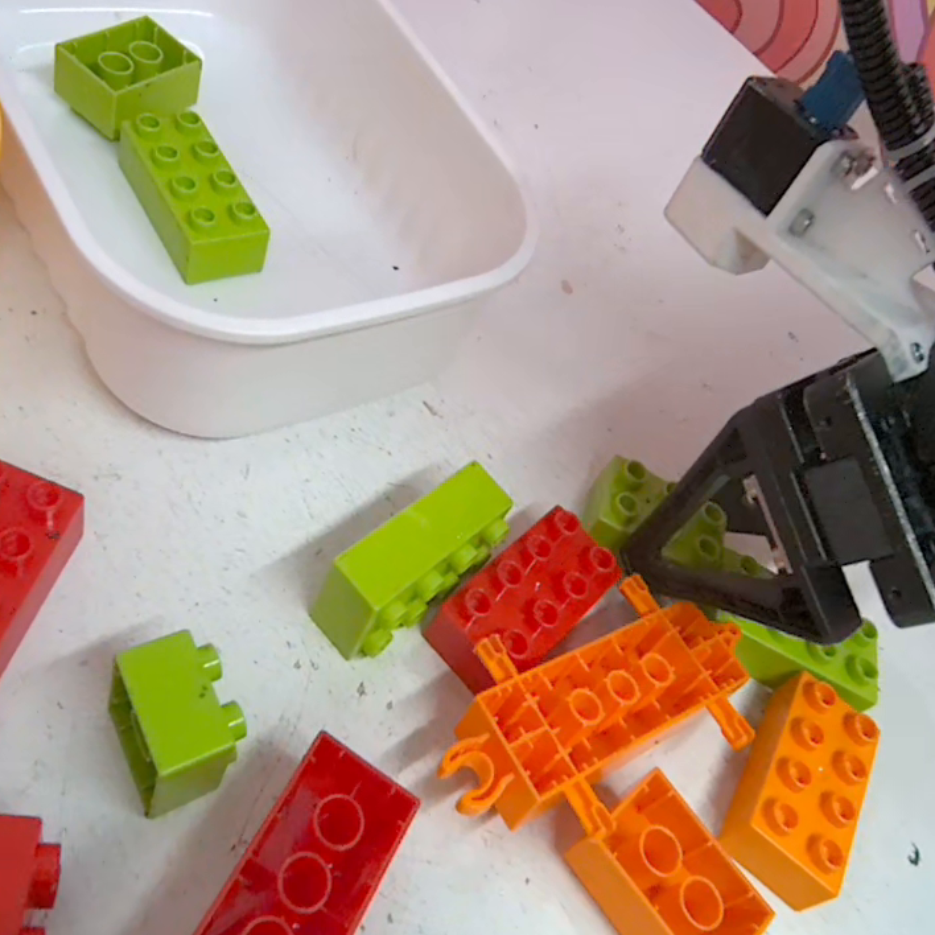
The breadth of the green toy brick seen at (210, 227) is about 3.6cm.
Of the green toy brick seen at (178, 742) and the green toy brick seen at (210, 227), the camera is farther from the green toy brick seen at (210, 227).
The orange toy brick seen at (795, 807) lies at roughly 26.8cm from the camera.
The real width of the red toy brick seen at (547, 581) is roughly 3.1cm.
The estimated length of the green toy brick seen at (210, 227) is 6.7cm.
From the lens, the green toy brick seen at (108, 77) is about 34.4cm away.
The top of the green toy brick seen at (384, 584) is 3.1cm above the table.
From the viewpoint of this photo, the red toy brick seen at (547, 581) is 28.9cm away.
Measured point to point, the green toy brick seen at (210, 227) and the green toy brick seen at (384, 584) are 14.5cm apart.
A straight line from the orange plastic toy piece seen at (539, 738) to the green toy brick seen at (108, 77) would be 28.2cm long.
